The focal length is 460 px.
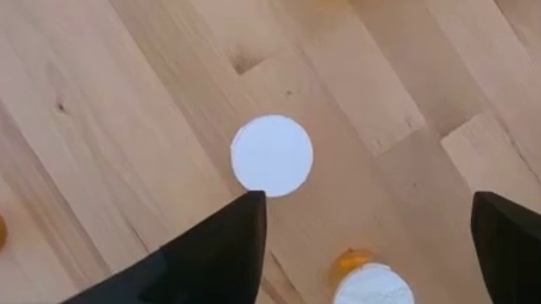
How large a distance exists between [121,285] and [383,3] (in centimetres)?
29.5

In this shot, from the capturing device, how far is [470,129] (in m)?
0.307

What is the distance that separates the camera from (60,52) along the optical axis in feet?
1.057

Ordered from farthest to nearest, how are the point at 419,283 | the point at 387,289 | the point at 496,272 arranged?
the point at 419,283 → the point at 387,289 → the point at 496,272

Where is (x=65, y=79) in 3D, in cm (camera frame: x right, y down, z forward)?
(-13.5, -4.9, 32.1)

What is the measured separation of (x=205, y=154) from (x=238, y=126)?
0.096ft

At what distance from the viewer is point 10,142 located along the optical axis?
322mm

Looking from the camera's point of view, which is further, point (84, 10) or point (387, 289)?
point (84, 10)

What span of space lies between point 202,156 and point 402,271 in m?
0.158

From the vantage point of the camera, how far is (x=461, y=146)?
12.09 inches

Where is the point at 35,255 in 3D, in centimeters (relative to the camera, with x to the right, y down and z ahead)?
(-15.0, 6.7, 31.9)

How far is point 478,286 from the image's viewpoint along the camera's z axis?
0.304 meters

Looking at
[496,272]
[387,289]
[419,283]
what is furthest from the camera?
[419,283]

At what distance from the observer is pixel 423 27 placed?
0.311m

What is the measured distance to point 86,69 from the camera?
0.321 metres

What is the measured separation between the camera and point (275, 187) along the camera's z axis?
0.246 m

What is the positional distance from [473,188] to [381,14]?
14.0 centimetres

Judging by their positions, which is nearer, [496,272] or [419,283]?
[496,272]

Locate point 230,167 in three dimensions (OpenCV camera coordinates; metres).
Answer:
(-0.025, 0.010, 0.314)

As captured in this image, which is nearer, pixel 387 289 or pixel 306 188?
pixel 387 289

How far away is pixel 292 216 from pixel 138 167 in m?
0.108

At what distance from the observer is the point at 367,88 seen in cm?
31.2

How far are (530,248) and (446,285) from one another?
9.95 inches
